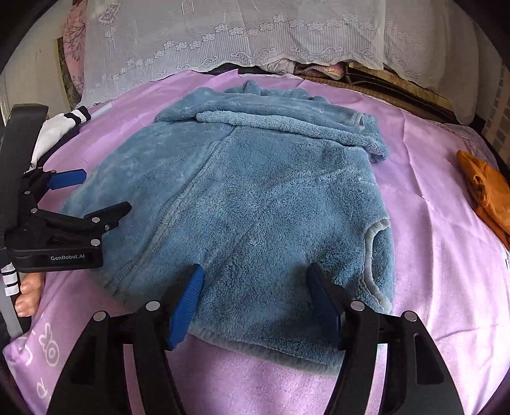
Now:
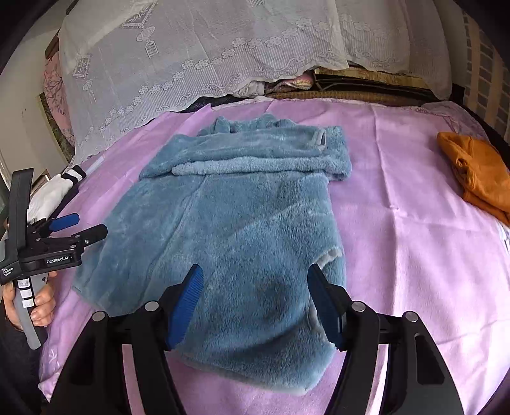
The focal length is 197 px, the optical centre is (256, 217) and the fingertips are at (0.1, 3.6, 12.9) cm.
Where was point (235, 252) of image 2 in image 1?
[281, 205]
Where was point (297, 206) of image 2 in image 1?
[346, 171]
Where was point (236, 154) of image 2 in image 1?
[275, 112]
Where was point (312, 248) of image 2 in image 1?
[364, 214]
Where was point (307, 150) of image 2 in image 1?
[348, 126]
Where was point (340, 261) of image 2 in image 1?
[390, 233]
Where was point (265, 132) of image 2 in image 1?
[302, 102]
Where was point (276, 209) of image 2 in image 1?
[322, 169]
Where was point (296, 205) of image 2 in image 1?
[345, 170]
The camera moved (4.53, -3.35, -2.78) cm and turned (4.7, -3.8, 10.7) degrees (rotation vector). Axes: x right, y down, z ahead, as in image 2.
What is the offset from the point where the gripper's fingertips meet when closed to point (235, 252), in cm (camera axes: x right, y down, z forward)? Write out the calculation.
Match in image 1: (281, 205)
Lens distortion: small
With the camera's turn undone = (281, 205) rotated by (-4.7, 3.8, -10.7) degrees = (293, 215)
Shift in x = 293 - 235 = 58 px
Pixels from centre = 293 - 256 = 37 px
Depth = (focal length × move right - pixels from centre × move ahead) / shift = (197 × 4.53 - 37 × (-2.78)) / 58 = (892.41 - (-102.86)) / 58 = 995.27 / 58 = 17.2 cm
Right of the camera = (x - centre x) × depth / focal length = (235 - 256) × 17.2 / 197 = -1.8 cm
Down from the camera = (y - centre y) × depth / focal length = (252 - 217) × 17.2 / 197 = 3.1 cm
From the fingertips = (right, down, depth) - fingertips = (-1.8, 3.1, 17.2) - (0.1, 3.6, 12.9) = (-1.9, -0.5, 4.3) cm
Between the fingers? no
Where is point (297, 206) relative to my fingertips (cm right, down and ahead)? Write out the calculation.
Match in image 1: (346, 171)
Lens distortion: too large to triangulate
Depth ≈ 18.5 cm
Right of the camera = (x - centre x) × depth / focal length = (297 - 256) × 18.5 / 197 = 3.9 cm
Down from the camera = (y - centre y) × depth / focal length = (206 - 217) × 18.5 / 197 = -1.0 cm
From the fingertips = (right, down, depth) - fingertips = (3.9, -1.0, 18.5) - (0.1, 3.6, 12.9) = (3.8, -4.6, 5.6) cm
Between the fingers? no
